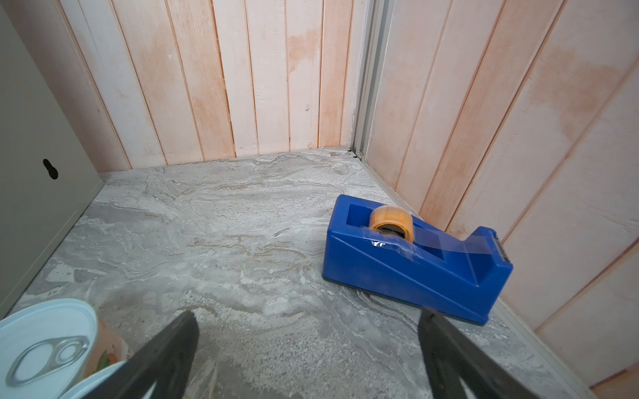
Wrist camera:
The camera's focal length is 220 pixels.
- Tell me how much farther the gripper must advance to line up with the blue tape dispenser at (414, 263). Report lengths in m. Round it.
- 0.08 m
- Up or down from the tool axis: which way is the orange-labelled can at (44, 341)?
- Down
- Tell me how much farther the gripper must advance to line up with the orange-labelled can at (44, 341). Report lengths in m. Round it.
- 0.02 m
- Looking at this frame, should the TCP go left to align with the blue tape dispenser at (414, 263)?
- No
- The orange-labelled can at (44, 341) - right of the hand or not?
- No
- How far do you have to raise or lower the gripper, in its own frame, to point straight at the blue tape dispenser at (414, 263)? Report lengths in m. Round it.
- Down: 0.05 m
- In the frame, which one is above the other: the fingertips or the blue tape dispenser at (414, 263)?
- The blue tape dispenser at (414, 263)
